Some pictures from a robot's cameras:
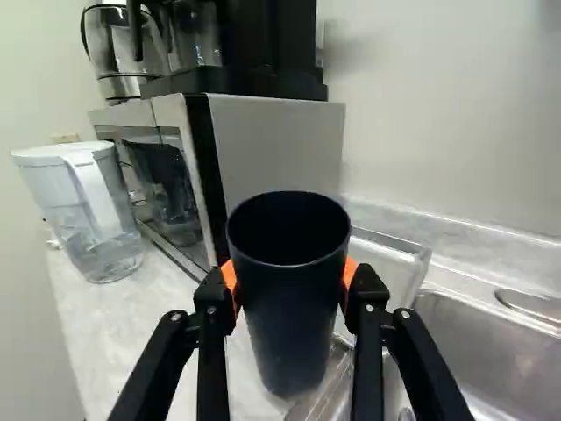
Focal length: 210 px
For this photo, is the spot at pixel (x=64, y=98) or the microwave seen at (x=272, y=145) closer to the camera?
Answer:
microwave seen at (x=272, y=145)
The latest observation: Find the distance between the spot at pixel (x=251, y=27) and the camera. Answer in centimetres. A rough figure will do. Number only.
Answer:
32
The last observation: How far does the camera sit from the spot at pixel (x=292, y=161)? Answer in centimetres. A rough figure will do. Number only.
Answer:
37
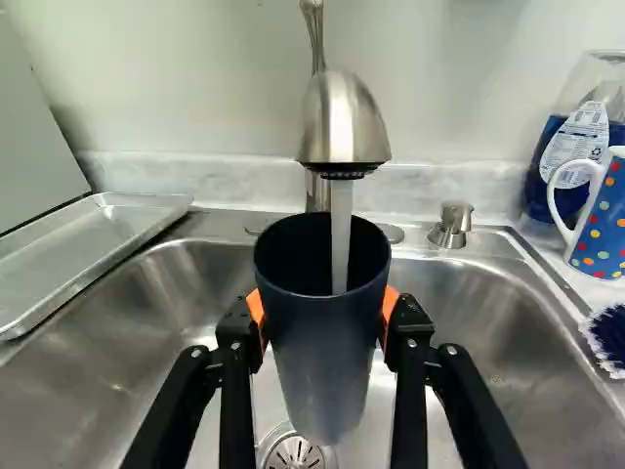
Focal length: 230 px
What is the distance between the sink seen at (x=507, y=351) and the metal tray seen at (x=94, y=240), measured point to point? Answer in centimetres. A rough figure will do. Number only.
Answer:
61
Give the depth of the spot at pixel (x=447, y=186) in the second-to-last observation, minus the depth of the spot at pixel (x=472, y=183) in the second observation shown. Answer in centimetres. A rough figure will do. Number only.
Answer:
7
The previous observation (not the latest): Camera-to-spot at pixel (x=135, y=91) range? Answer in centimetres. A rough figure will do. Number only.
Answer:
46
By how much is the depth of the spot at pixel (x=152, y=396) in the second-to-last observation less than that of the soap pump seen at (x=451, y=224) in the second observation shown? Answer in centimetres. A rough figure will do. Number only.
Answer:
25
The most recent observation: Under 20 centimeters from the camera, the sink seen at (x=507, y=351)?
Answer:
no
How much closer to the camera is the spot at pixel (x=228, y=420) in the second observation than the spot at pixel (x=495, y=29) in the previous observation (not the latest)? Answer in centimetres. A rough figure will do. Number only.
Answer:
24
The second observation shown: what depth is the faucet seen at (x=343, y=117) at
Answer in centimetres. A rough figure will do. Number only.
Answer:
12
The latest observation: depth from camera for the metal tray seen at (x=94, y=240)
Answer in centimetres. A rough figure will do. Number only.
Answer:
36
